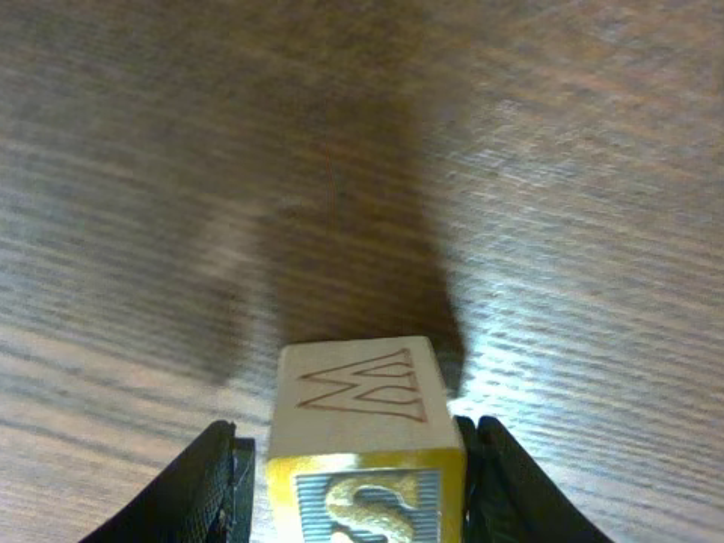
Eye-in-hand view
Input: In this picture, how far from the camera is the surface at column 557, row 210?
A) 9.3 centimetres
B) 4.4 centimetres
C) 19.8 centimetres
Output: A)
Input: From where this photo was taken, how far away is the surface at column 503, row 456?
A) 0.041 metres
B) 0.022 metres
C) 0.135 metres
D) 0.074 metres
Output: D)
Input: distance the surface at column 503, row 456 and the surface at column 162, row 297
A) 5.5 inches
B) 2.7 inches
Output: B)
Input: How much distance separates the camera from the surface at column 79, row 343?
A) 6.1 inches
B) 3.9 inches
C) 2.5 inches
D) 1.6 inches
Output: B)
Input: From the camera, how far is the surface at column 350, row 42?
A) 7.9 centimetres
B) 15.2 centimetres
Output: A)
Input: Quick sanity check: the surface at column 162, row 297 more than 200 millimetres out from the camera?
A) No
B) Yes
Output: A)
